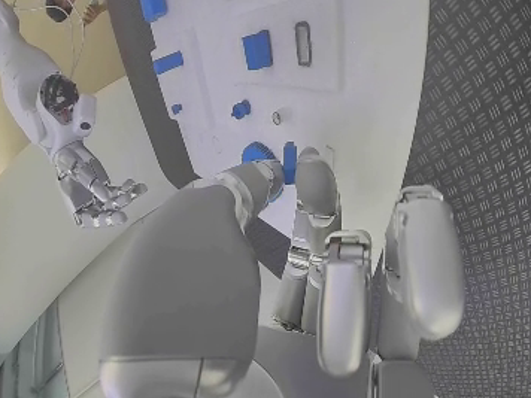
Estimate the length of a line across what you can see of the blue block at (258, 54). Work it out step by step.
True span ≈ 2.2 cm
Edge pixels: (255, 33), (261, 68)
Apparent span = √((261 - 255)² + (68 - 33)²) = 36 px
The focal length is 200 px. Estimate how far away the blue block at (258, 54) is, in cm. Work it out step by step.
Distance from the camera = focal length × true span / apparent span = 200 × 2.2 / 36 = 12.2 cm
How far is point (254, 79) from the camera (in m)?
0.166
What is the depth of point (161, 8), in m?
0.190
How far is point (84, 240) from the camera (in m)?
1.103
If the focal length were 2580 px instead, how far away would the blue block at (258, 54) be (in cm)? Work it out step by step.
Distance from the camera = focal length × true span / apparent span = 2580 × 2.2 / 36 = 157.7 cm
